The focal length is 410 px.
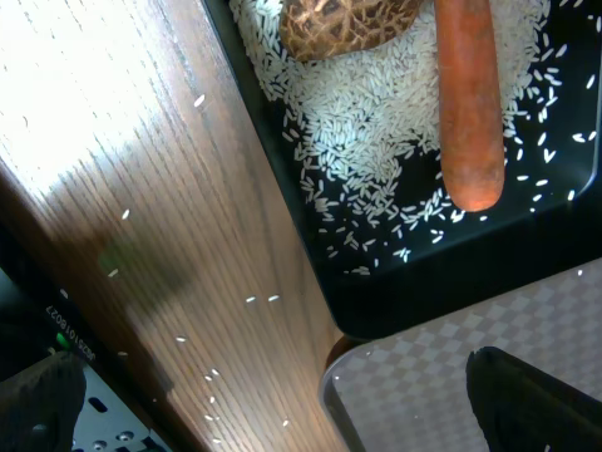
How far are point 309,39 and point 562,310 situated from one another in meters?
0.272

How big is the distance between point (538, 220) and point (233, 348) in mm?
210

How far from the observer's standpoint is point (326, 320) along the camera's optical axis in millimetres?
276

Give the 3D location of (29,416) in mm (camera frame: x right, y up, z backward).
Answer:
(-51, -35, -72)

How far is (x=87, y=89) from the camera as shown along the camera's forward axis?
0.176 meters

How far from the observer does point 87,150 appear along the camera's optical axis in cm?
18.9

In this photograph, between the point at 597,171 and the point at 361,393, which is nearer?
the point at 597,171

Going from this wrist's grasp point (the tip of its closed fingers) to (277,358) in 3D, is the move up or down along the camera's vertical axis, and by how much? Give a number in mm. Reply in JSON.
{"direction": "down", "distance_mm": 60}

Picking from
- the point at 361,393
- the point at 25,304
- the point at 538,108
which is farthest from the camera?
the point at 361,393

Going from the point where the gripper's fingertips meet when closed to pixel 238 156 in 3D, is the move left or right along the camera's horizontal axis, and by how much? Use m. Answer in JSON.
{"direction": "left", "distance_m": 0.025}

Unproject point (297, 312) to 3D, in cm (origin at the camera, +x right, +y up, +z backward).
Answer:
(-0.3, -5.6, -26.7)

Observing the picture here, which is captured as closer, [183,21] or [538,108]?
[183,21]

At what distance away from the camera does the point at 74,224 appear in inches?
8.17

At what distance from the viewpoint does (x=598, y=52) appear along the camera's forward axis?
0.211 meters

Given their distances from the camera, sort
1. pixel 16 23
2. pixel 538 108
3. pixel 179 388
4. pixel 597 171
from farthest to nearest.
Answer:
1. pixel 179 388
2. pixel 597 171
3. pixel 538 108
4. pixel 16 23

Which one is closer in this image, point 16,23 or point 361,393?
point 16,23

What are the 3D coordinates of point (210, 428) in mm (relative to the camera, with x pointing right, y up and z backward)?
(-72, -160, -316)

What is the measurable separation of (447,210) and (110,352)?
0.226 meters

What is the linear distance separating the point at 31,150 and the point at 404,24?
0.579ft

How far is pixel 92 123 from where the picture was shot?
0.603ft

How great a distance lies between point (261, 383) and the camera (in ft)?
0.978

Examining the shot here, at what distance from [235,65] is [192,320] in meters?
0.157

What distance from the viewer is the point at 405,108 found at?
20.5 cm

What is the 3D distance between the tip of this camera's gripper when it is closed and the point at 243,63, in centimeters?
13.7

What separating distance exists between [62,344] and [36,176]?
0.091 m

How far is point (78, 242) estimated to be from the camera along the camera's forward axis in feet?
0.699

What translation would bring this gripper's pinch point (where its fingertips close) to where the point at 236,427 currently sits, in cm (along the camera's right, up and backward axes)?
(-4.5, -12.7, -22.7)
